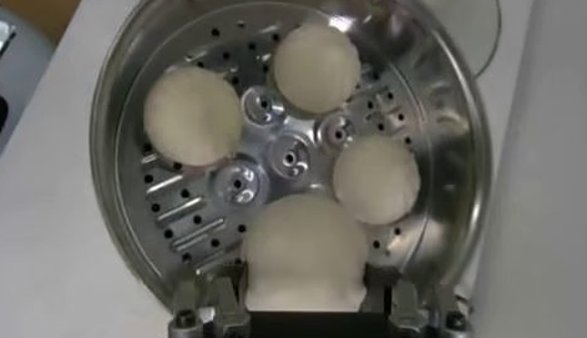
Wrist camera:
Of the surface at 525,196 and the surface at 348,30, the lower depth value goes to the surface at 348,30.
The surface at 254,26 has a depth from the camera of 36.9 cm.
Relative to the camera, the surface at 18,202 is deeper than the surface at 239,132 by 9.5 cm.
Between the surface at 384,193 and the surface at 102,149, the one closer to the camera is the surface at 102,149.
